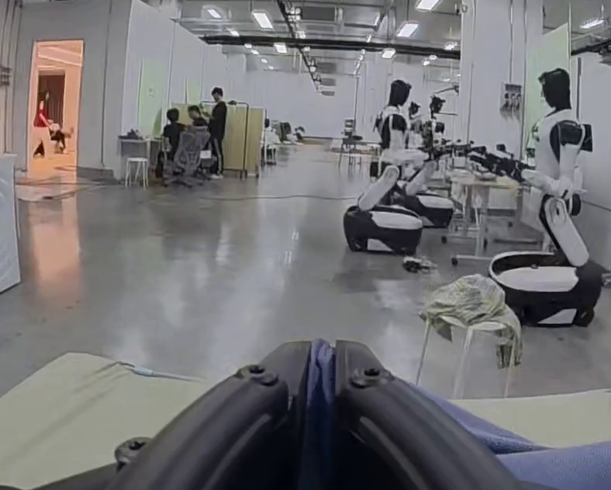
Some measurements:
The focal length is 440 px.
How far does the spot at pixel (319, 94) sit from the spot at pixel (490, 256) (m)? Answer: Around 5.164 metres
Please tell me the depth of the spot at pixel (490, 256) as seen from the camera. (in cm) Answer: Around 393.1 centimetres
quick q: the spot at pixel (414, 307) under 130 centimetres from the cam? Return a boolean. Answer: False
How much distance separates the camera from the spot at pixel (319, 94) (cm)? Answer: Around 789.9 centimetres
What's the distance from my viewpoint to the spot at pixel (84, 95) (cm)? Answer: Around 647.8 centimetres
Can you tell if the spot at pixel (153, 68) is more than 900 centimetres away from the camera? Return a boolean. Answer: False
